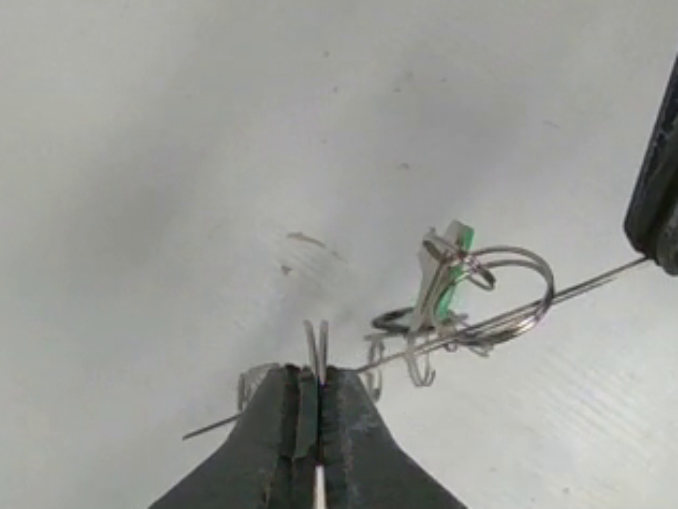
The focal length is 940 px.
Operator: How far away from the viewer does the surface at (x=372, y=316) sit? Give it in m. Answer in JSON.
Robot: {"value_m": 0.423}
Operator: How far away from the viewer does the surface at (x=301, y=477) sit? Give it in m. Answer in JSON.
Robot: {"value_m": 0.097}
Operator: How far away from the viewer does the surface at (x=168, y=117) sit? Give it in m. Answer in JSON.
Robot: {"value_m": 0.421}
Operator: How far away from the viewer does the surface at (x=35, y=13) sit? Give it in m. Answer in JSON.
Robot: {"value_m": 0.420}
Operator: How far away from the viewer does the surface at (x=666, y=220) sit? Give it in m. Answer in JSON.
Robot: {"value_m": 0.169}
Operator: How far away from the viewer does the surface at (x=490, y=3) sit? Give it in m. Answer in JSON.
Robot: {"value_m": 0.442}
